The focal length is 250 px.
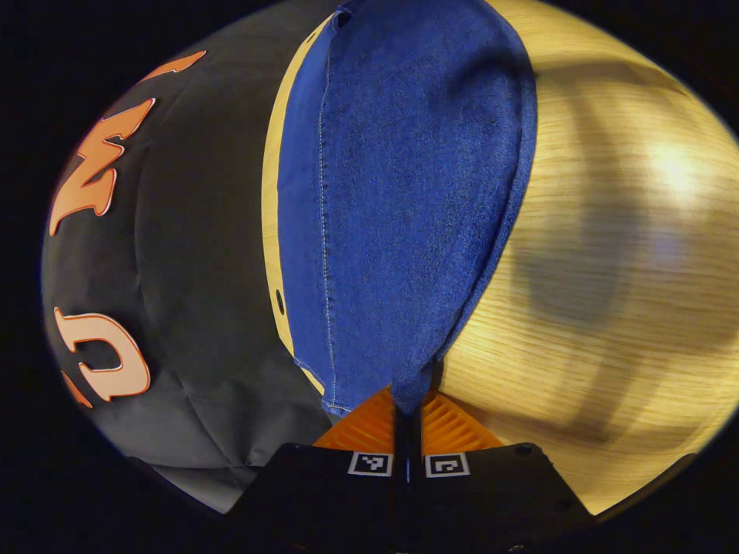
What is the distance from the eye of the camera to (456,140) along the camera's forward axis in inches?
3.30

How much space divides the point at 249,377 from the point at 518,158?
30.74 inches

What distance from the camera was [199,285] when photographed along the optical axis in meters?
0.535

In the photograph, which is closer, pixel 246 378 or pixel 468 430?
pixel 468 430

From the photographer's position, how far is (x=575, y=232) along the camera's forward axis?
58mm

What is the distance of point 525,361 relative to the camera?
0.266 feet

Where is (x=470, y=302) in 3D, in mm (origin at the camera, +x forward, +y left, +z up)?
(99, -43, -13)

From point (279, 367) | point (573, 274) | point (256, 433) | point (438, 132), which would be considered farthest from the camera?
point (279, 367)

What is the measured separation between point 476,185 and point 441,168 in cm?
2.1

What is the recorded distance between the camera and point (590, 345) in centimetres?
5.7

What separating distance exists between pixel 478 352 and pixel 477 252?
5.3 cm

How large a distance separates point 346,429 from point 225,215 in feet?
2.102

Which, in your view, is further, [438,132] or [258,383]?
[258,383]

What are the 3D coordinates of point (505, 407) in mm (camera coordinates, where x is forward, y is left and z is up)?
(90, -63, -73)

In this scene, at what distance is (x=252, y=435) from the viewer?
0.462 m

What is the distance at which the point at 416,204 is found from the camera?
0.367ft

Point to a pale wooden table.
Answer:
[610, 254]

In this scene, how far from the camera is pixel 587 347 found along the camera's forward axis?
0.058m
